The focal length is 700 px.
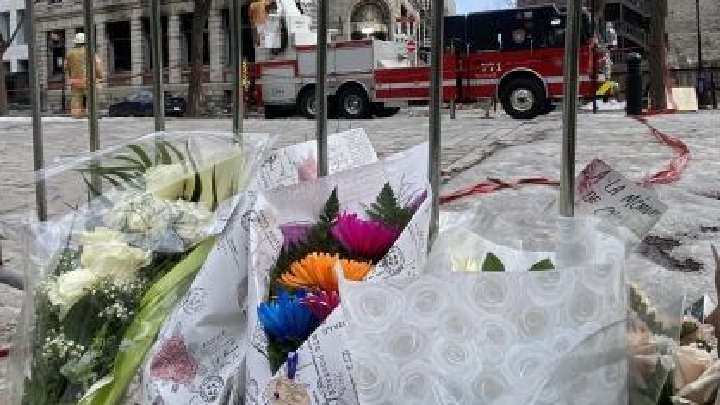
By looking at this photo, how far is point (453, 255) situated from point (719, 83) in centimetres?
2869

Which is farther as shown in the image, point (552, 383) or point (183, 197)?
point (183, 197)

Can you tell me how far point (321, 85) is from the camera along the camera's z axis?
1.51m

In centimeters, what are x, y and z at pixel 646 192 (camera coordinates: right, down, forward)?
(42, -2, 101)

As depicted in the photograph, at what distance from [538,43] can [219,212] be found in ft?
42.7

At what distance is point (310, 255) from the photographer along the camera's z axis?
1.06 m

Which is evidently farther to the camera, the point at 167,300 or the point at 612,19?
the point at 612,19

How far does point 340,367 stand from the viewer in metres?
0.86

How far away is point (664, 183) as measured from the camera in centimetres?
369

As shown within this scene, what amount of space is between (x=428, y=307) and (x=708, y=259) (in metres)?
2.17

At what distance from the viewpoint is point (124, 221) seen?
122cm

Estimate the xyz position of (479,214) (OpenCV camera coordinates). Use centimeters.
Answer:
(18, 2, 108)

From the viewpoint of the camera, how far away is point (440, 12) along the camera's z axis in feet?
4.52

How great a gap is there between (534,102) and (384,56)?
428cm

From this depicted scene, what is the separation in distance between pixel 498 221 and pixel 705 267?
1.81 meters

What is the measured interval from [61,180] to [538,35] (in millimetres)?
13123

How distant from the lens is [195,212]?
1.24m

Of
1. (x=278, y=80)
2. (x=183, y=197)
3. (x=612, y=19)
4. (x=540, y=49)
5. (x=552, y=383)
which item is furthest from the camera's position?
(x=612, y=19)

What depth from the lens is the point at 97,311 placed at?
1.16 m

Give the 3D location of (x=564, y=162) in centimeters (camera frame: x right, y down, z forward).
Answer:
(36, -7, 123)

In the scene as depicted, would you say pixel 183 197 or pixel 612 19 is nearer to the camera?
pixel 183 197

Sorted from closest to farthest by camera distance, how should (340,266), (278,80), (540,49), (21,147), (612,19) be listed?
(340,266) → (21,147) → (540,49) → (278,80) → (612,19)

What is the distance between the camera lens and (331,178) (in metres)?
1.17
